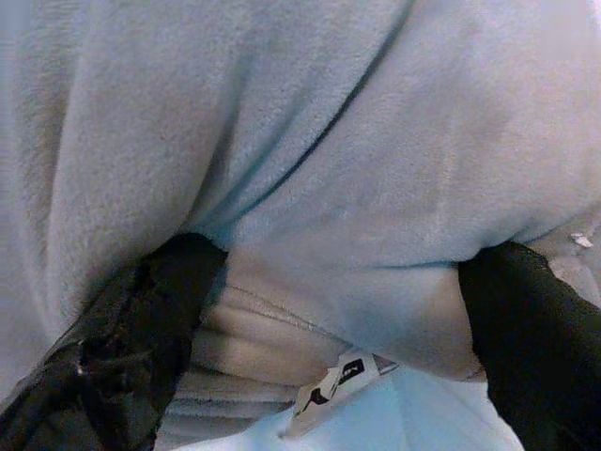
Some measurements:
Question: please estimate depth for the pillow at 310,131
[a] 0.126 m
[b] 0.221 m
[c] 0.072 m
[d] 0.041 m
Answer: c

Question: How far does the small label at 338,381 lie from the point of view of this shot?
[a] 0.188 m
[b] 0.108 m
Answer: b

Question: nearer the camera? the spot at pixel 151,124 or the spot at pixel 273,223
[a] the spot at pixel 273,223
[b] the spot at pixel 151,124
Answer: b

